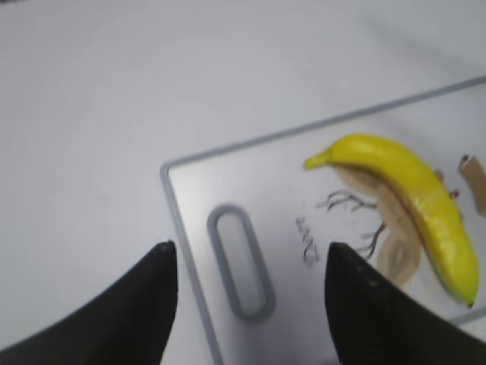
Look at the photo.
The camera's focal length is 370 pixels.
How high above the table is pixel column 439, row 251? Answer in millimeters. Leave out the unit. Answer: 27
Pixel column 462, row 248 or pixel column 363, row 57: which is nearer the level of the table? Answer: pixel column 363, row 57
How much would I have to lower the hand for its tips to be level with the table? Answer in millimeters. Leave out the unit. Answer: 224
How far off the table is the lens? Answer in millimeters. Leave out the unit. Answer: 348
